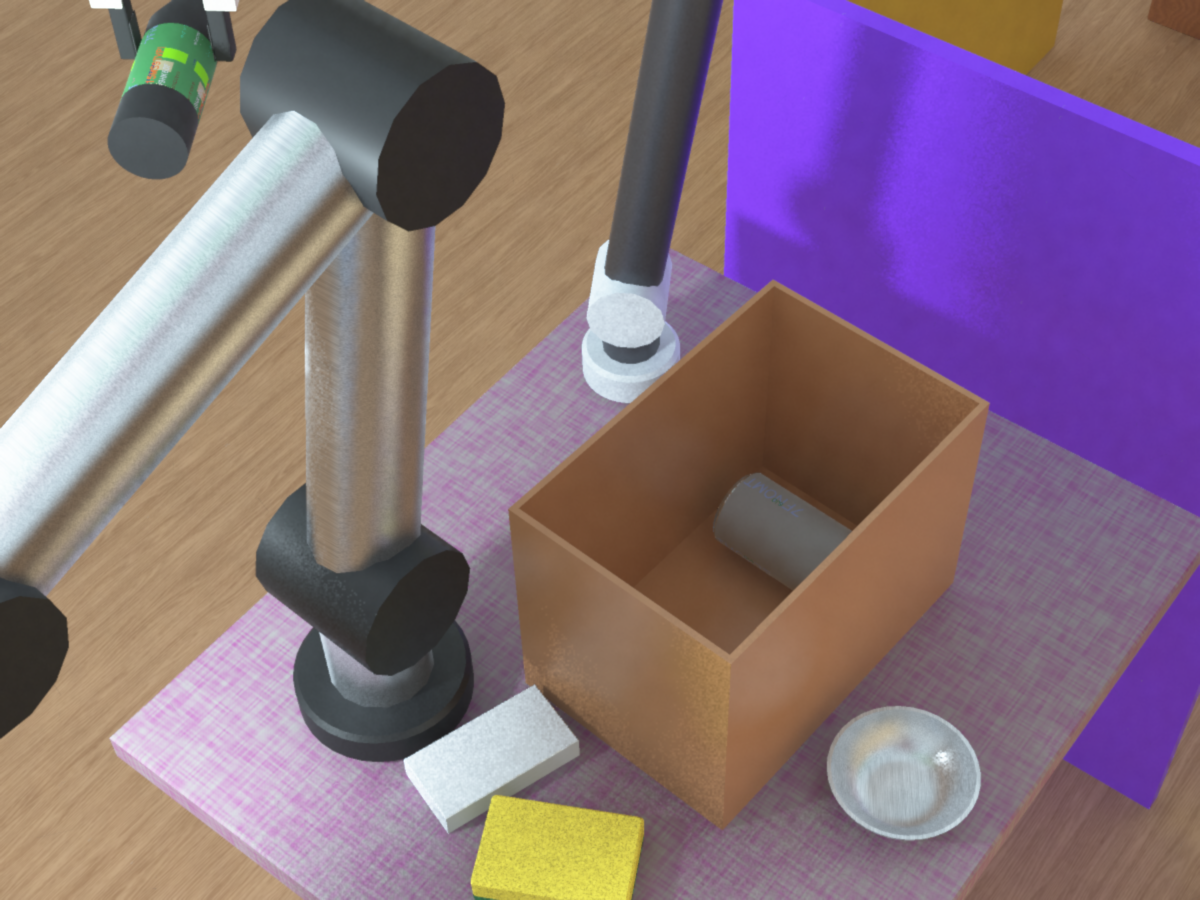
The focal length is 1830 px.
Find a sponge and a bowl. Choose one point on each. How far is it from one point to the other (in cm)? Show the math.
Sponge: at (556, 853), depth ≈ 132.3 cm
Bowl: at (903, 773), depth ≈ 138.4 cm
Offset across the image ≈ 26.5 cm
Depth offset = 138.4 - 132.3 = 6.1 cm
Straight-line distance = sqrt(offset across the image^2 + depth offset^2) = sqrt(26.5^2 + 6.1^2) = 27.2 cm
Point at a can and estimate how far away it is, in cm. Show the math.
Pixel: (776, 529)
Edges: (755, 564), (798, 497)
Span in the image = sqrt((798 - 755)^2 + (564 - 497)^2) = 80 px
Actual span ≈ 6.4 cm
Distance from the camera = focal length * actual span / span in the image = 1830 * 6.4 / 80 = 146.4 cm
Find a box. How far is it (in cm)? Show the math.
Pixel: (491, 757)
Edges: (424, 797), (559, 717)
Span in the image = sqrt((559 - 424)^2 + (797 - 717)^2) = 157 px
Actual span ≈ 11.9 cm
Distance from the camera = focal length * actual span / span in the image = 1830 * 11.9 / 157 = 138.7 cm
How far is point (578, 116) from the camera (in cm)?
293.7
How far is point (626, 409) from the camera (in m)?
1.341
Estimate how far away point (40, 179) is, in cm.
287.0
